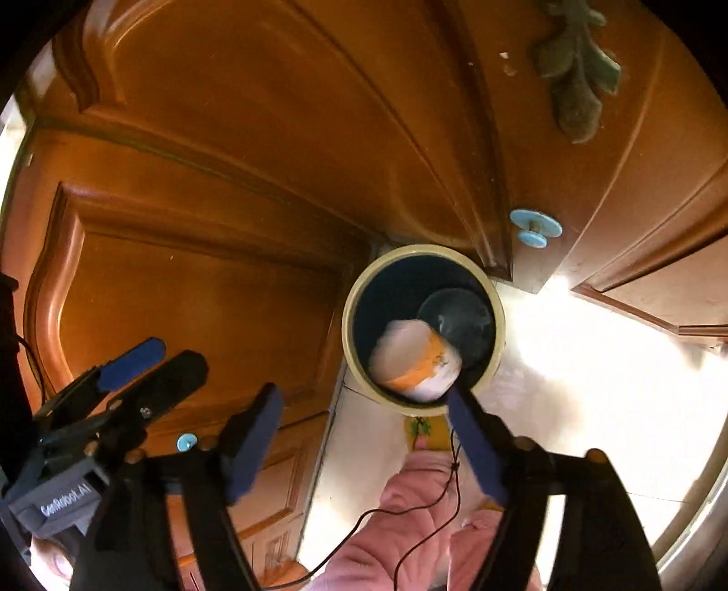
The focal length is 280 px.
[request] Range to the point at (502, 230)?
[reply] Close to 21.7 centimeters.
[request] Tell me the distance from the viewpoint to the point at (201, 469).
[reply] Depth: 6.1 centimeters.
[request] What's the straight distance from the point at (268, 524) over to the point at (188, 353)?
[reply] roughly 69.5 centimeters
